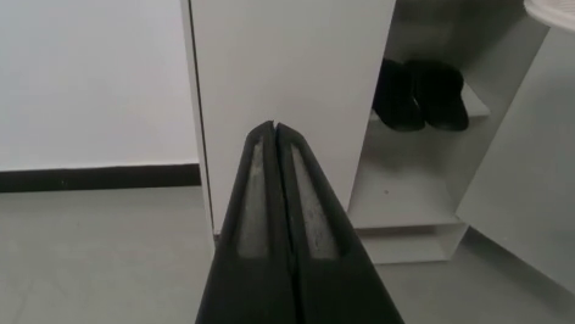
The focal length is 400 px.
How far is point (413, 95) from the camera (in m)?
0.812
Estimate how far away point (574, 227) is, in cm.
69.3
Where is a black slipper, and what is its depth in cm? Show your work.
Pixel: (440, 82)
Opposite edges: (416, 98), (460, 92)
Size in pixels = sqrt((460 - 416)^2 + (98 - 92)^2) = 44 px
Physical size ≈ 8.8 cm
Distance from the camera = focal length * physical size / size in pixels = 400 * 8.8 / 44 = 80.0 cm
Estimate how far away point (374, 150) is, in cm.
104.9
